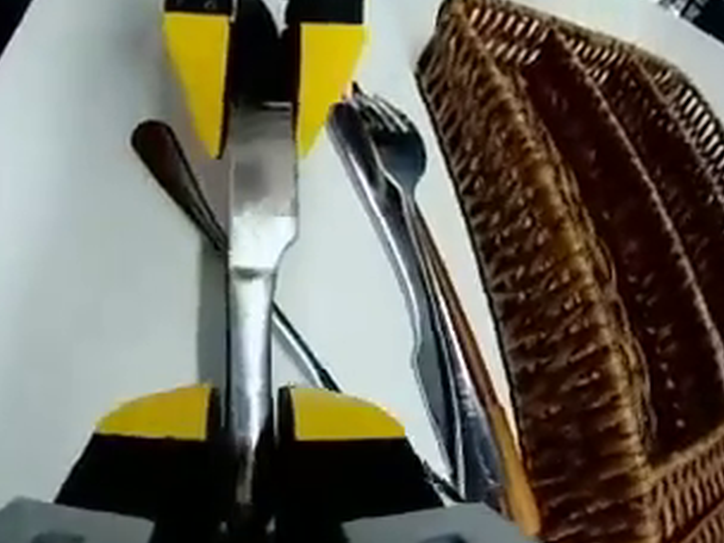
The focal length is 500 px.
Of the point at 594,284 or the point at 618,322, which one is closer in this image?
the point at 594,284

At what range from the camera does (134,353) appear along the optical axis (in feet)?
0.48

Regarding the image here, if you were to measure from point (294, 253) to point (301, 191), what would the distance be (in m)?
0.03

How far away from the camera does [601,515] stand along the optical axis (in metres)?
0.14

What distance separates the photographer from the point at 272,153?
0.14 metres

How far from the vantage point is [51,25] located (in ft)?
0.65

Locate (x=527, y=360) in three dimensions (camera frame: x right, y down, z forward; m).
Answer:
(0.066, 0.037, 0.190)

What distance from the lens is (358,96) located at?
0.801ft

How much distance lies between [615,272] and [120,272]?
0.23 metres

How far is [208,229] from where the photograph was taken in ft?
0.58

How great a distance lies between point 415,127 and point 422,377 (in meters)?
0.12

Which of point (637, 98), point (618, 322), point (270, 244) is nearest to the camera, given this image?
point (270, 244)

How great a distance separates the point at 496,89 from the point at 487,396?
0.419 ft

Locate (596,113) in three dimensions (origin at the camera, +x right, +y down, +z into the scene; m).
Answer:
(0.136, -0.079, 0.252)

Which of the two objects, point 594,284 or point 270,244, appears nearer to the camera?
point 270,244

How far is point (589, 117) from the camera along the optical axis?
10.13 inches

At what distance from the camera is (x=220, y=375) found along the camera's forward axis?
0.16 m
